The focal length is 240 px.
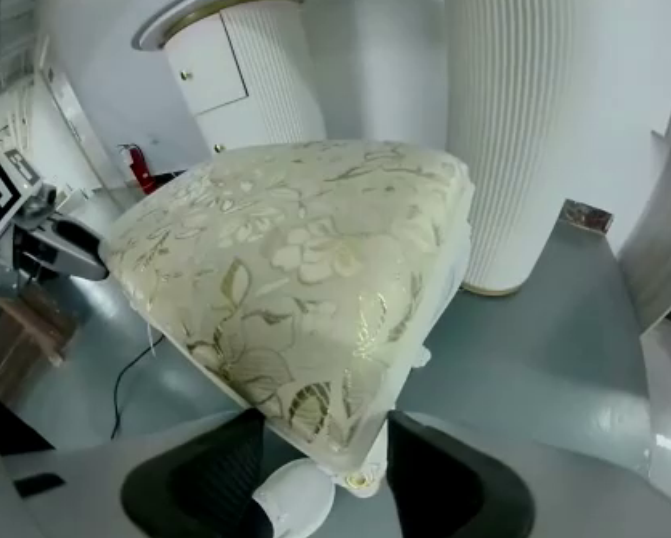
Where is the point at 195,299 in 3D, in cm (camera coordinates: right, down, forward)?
(-7.5, 1.6, 11.7)

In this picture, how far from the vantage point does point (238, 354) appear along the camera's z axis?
0.331ft

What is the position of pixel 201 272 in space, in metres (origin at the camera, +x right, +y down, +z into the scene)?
(-0.076, 0.001, 0.126)

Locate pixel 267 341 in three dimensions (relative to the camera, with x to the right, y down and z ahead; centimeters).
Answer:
(-3.0, 3.2, 10.2)

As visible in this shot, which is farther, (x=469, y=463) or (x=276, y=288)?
(x=276, y=288)

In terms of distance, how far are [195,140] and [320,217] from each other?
5.592ft

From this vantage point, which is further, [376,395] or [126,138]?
[126,138]

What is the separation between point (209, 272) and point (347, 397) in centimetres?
9.7

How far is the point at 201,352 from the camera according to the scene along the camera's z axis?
4.02 inches

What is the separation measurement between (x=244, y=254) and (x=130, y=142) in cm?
256.4

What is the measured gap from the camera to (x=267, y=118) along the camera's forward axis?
22.70 inches

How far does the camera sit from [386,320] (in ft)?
0.35

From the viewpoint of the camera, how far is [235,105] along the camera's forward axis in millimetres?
531

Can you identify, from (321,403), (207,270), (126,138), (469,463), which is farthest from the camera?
(126,138)

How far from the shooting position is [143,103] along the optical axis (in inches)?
49.70

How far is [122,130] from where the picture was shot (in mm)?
1560

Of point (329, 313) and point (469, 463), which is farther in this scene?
point (329, 313)

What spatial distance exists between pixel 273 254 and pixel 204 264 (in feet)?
0.14

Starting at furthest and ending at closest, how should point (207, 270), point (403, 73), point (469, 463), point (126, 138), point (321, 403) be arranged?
point (126, 138) > point (403, 73) > point (207, 270) > point (321, 403) > point (469, 463)

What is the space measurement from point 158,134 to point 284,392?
2.13 m

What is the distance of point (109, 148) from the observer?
185.3 cm

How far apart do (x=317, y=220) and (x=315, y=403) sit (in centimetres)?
9.5

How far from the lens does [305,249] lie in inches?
4.93
